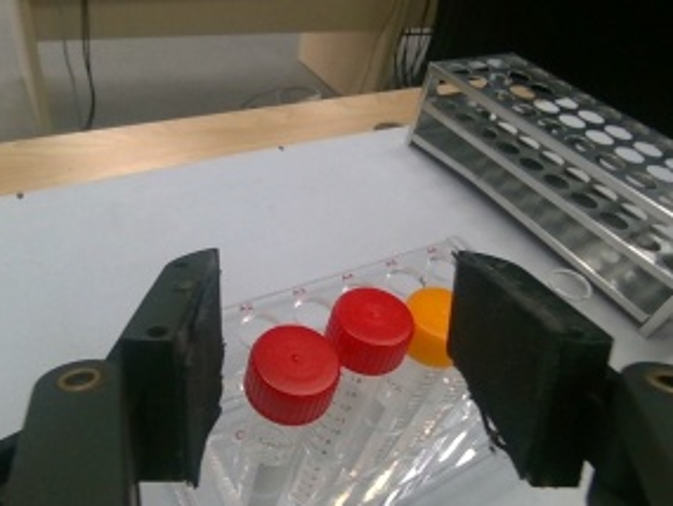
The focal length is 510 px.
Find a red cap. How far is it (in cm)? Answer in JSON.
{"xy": [293, 370], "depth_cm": 11.2}
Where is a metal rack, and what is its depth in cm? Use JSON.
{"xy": [655, 221], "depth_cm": 30.5}
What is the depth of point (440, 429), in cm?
17.8
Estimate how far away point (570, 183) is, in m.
0.352
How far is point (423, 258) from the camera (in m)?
0.235
